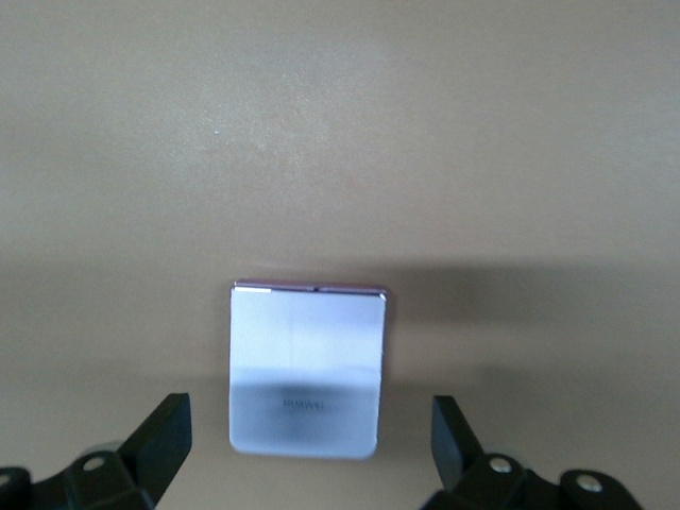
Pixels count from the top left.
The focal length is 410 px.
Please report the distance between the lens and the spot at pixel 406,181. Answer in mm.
200 mm
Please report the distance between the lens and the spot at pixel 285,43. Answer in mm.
195 mm
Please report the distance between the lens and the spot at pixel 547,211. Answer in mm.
198 mm
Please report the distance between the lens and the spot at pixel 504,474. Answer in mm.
100 mm
